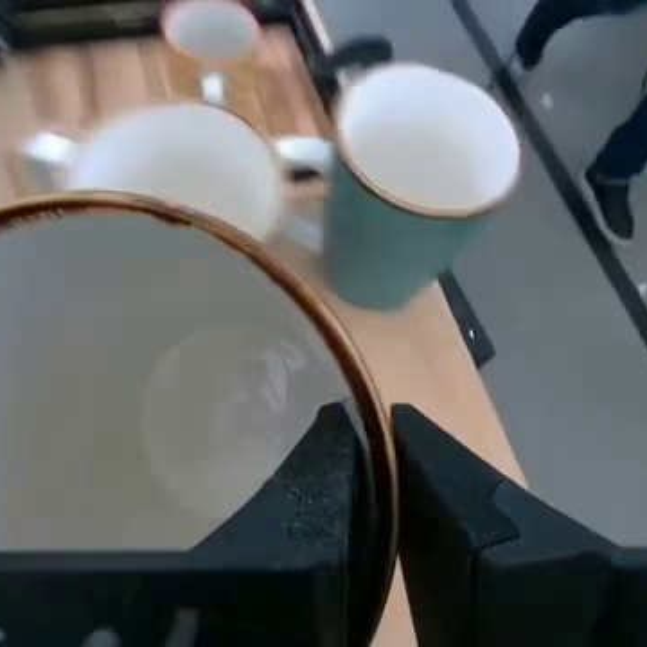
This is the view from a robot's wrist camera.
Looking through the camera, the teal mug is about 29 cm away.
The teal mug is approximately 12 cm in width.
